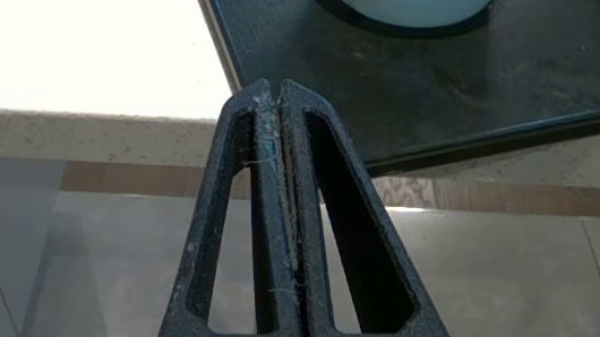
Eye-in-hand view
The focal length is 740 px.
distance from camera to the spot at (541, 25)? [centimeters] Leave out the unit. 43.8
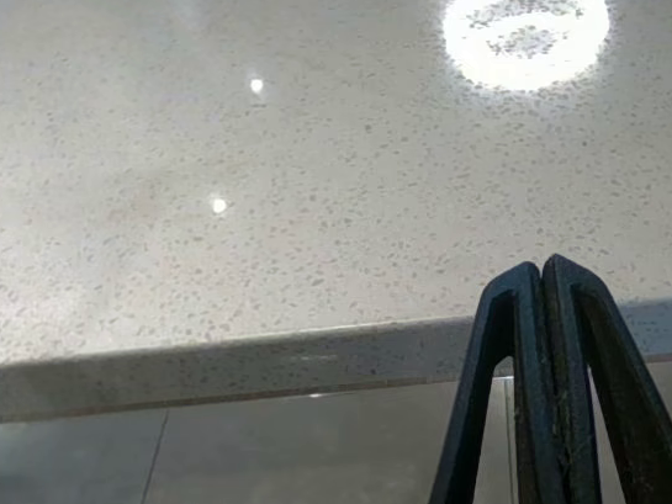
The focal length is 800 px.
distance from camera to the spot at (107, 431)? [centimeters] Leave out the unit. 142.1
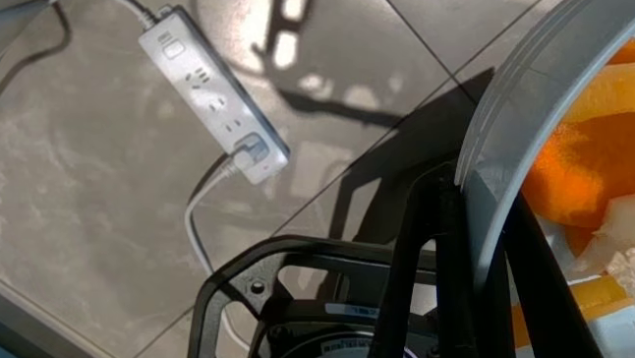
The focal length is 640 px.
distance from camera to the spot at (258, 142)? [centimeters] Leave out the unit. 78.2
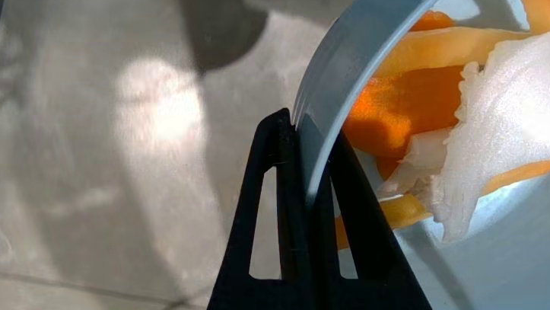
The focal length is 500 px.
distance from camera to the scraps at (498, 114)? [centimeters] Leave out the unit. 11.6
